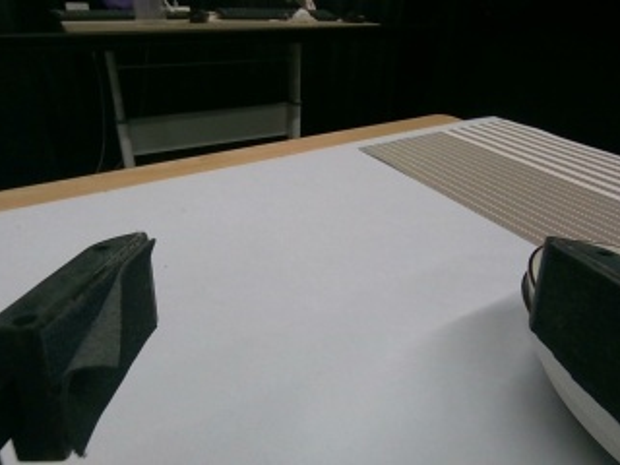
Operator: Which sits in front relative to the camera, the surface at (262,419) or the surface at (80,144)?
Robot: The surface at (262,419).
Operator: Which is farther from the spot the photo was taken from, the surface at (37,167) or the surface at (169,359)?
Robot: The surface at (37,167).
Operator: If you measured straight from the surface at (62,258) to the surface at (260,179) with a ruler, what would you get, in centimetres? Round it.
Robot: Around 21 centimetres.
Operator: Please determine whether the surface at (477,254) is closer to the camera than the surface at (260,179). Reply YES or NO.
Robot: YES.
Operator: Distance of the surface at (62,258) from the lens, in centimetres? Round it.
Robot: Around 31 centimetres.
